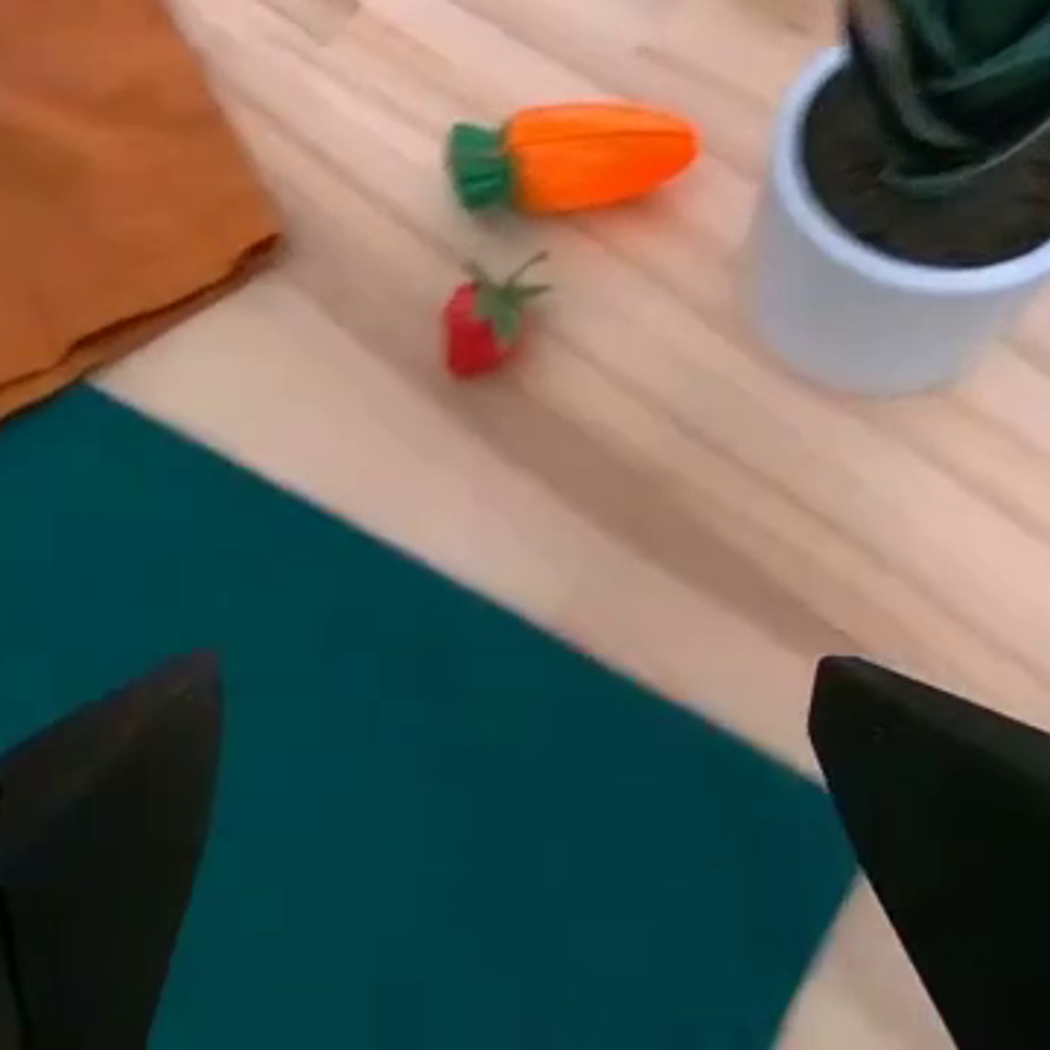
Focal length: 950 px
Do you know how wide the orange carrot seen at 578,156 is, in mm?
38 mm
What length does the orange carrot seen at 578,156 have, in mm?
93 mm
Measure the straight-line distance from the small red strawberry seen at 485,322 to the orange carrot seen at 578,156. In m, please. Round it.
0.07 m
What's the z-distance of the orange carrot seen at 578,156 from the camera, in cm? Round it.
34 cm
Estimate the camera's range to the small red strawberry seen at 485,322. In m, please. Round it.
0.33 m
